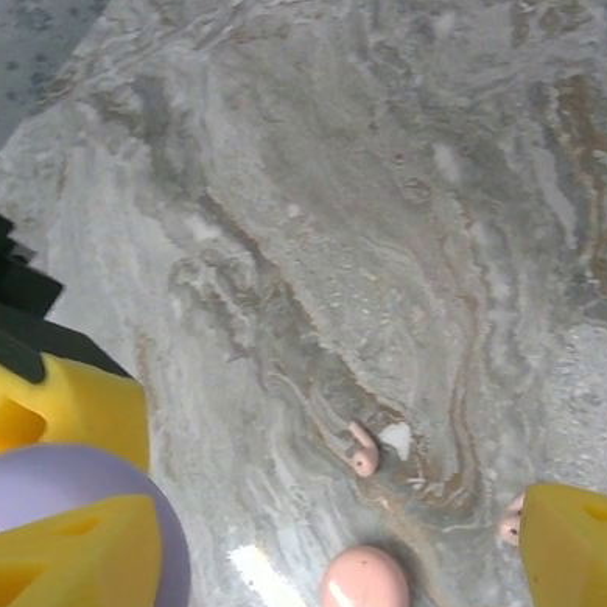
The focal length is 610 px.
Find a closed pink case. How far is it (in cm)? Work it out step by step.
Position in the image: (366, 595)
Endpoints: (321, 596), (410, 596)
Size in pixels = 410 - 321 = 89 px
True size: about 4.8 cm
Distance = focal length * true size / size in pixels = 610 * 4.8 / 89 = 32.9 cm
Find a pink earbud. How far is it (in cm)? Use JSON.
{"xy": [363, 452], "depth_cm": 35.5}
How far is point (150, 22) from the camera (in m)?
0.587
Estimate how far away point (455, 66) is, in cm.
41.9
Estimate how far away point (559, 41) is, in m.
0.390
